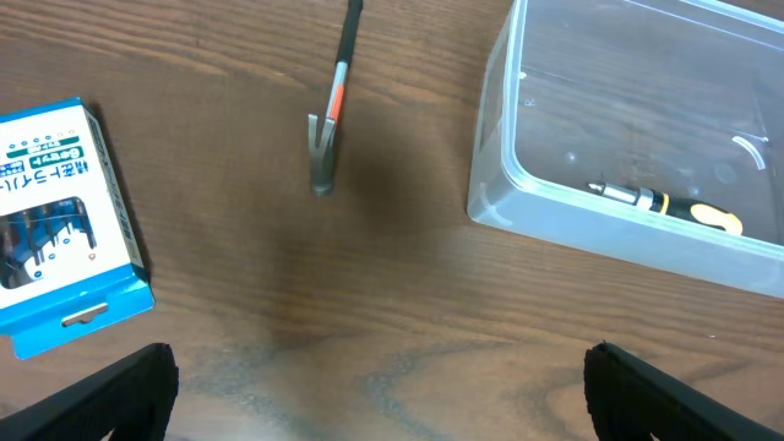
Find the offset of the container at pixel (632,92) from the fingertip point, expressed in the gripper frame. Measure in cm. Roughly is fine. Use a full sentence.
In the tool frame, the container at pixel (632,92) is offset from the fingertips by 22 cm right, 2 cm up and 32 cm forward.
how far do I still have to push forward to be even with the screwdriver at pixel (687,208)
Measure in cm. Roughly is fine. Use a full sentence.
Depth-wise, along the approach, the screwdriver at pixel (687,208) lies in front of the fingers by 21 cm.
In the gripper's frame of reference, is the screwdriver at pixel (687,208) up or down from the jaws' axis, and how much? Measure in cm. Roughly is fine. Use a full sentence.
In the tool frame, the vertical correction needed to align with the screwdriver at pixel (687,208) is 6 cm down.
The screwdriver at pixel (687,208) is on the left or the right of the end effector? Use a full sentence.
To reach the screwdriver at pixel (687,208), the hand has to go right.
